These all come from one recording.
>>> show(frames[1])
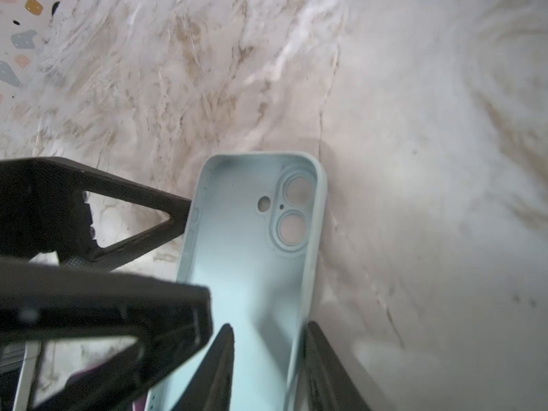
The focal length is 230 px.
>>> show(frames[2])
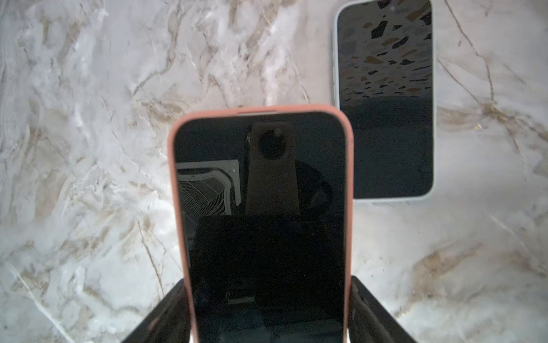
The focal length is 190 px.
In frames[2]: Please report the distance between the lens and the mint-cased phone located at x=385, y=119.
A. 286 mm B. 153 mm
B

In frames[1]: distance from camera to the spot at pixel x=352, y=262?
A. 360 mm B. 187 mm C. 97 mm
C

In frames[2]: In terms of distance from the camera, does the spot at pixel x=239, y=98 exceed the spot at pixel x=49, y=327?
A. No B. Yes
A

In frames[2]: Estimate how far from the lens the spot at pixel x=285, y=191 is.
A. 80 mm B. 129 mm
A

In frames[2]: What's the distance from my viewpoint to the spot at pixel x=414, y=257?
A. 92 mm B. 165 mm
B

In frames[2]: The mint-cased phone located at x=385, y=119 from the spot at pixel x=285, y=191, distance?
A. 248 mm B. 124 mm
B

